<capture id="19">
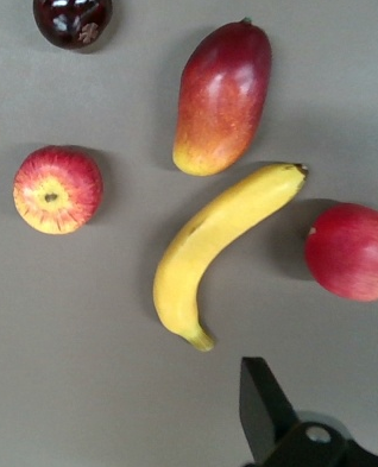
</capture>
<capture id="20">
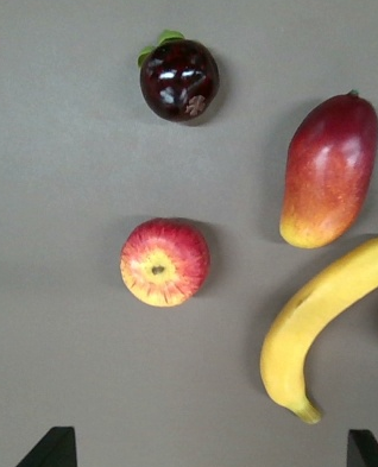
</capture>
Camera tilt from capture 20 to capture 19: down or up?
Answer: Down.
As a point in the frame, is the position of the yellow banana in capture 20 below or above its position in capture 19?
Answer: Below.
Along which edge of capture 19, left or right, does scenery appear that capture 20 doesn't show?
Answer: Right.
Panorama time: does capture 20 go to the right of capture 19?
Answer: No.
